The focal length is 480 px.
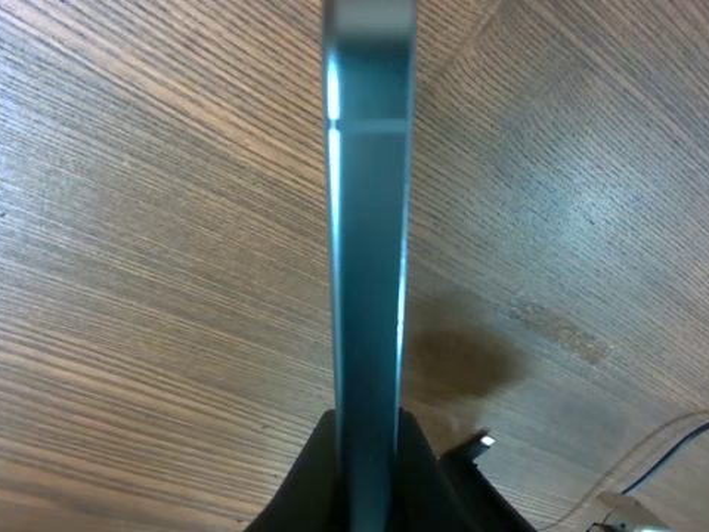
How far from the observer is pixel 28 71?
15.8 centimetres

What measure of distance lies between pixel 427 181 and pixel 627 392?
213 mm

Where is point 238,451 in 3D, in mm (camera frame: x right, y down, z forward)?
(-69, 111, 289)

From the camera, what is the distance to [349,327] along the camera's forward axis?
6.1 centimetres

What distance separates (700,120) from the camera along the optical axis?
0.194m

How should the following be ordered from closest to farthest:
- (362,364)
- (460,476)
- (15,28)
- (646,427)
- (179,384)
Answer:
(362,364), (15,28), (179,384), (460,476), (646,427)

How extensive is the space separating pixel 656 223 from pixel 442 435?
175 millimetres

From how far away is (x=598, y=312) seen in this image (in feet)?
0.833

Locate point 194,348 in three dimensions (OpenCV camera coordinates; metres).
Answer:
(-0.078, 0.040, 0.236)

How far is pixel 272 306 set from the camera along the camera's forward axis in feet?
0.742

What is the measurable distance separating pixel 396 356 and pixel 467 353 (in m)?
0.209

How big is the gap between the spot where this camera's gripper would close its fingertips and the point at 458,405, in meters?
0.207

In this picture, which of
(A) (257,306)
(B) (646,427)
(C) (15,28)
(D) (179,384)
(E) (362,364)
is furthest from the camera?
(B) (646,427)

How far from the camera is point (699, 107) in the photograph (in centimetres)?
19.1

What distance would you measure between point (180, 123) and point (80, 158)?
0.130 ft

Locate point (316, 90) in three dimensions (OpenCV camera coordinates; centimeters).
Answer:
(-1.3, -6.2, 17.2)

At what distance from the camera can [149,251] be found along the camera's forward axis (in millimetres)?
202

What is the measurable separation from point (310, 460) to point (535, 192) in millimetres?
170

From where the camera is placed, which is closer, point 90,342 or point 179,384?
point 90,342

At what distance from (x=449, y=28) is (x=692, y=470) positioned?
1.327 feet

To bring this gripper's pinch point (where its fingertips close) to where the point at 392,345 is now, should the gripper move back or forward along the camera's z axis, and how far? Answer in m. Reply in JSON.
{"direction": "back", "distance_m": 0.033}

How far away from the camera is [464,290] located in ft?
0.768

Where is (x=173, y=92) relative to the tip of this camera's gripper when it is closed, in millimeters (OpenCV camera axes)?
(-64, -94, 71)

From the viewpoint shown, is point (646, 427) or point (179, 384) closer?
point (179, 384)

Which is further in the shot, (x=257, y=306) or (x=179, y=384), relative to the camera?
(x=179, y=384)

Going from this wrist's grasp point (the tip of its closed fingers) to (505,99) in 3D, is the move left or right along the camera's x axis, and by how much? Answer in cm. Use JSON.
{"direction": "right", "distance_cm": 5.6}

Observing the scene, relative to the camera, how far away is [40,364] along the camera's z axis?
232 mm
